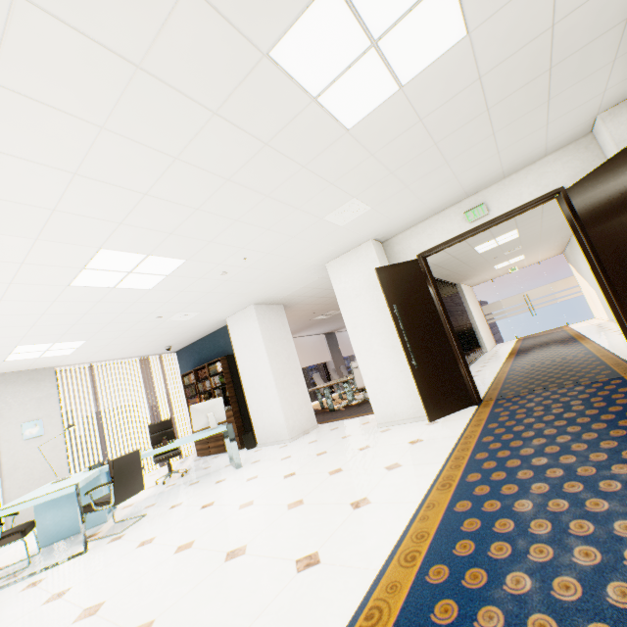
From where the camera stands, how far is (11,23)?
1400mm

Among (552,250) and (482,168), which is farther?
(552,250)

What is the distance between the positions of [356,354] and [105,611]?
4179mm

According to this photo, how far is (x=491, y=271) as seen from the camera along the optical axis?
12750 mm

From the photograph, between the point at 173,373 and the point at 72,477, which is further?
the point at 173,373

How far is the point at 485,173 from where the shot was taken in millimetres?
4195

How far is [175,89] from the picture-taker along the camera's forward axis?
190cm

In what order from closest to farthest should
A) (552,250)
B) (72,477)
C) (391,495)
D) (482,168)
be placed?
(391,495)
(482,168)
(72,477)
(552,250)

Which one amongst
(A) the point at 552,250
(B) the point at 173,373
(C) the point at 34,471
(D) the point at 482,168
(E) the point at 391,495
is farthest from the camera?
(A) the point at 552,250

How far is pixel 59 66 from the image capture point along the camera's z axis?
1.61m

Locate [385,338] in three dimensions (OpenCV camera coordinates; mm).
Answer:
(1183, 410, 5148)

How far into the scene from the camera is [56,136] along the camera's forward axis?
1.96m

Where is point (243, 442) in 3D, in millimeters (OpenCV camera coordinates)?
(-1623, 2984, 7262)

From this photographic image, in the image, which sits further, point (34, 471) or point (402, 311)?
point (34, 471)

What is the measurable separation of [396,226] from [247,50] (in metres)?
3.68

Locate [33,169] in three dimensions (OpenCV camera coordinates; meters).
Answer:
(-1.91, -0.98, 2.14)

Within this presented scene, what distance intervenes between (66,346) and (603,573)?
24.6ft

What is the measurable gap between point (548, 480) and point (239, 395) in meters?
6.50

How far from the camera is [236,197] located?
10.1ft

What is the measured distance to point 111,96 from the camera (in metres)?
1.83

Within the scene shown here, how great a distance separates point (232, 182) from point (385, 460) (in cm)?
331

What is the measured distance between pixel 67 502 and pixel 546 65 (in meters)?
7.48

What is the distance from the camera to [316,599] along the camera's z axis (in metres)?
1.69
